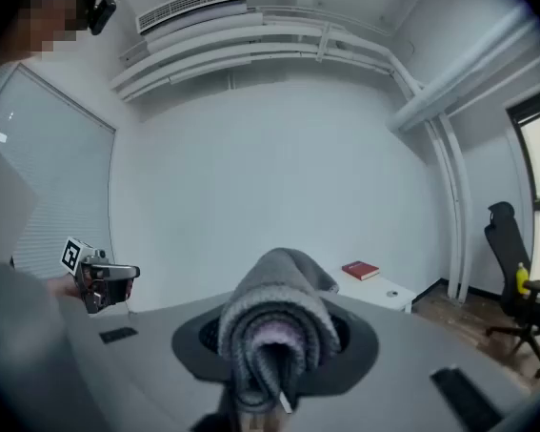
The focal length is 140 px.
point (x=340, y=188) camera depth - 110.4cm
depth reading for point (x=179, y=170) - 111.5cm
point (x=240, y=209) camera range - 109.4cm
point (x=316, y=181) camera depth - 111.0cm
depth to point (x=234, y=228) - 108.3cm
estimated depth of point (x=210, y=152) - 112.5cm
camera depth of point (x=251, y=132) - 113.0cm
